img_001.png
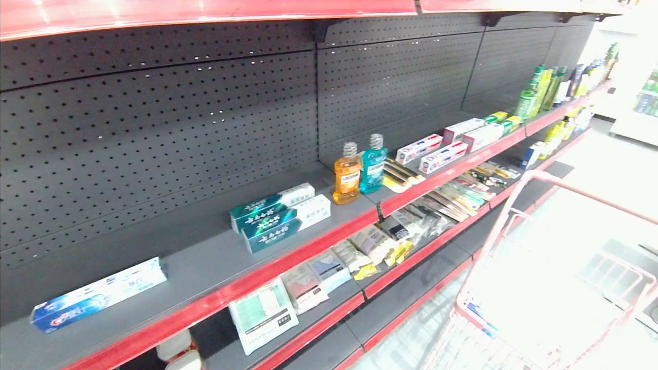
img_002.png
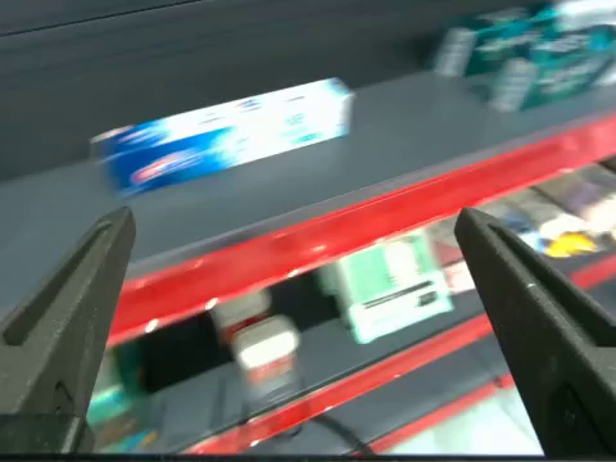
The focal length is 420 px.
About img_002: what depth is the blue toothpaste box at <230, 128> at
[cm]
33

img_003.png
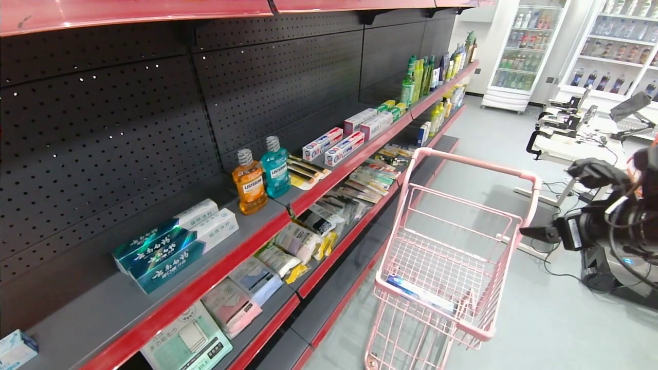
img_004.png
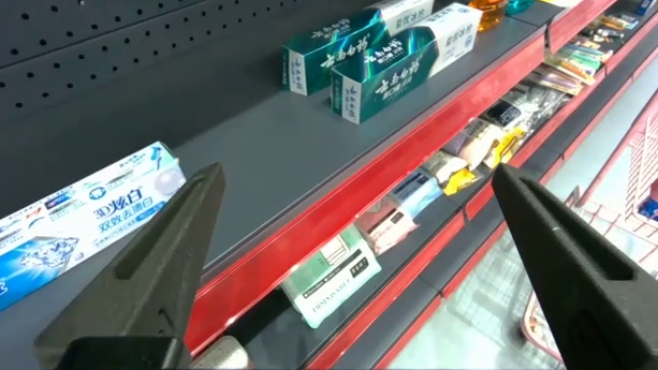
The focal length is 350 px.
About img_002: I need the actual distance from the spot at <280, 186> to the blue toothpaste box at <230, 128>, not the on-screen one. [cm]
6

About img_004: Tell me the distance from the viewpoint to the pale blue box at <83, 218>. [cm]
25

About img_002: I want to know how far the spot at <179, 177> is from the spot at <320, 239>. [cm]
13

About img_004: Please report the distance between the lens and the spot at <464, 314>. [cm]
114

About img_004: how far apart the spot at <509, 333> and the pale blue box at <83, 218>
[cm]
122

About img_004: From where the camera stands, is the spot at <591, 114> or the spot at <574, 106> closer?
spot at <574, 106>

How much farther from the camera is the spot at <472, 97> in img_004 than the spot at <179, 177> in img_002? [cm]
7

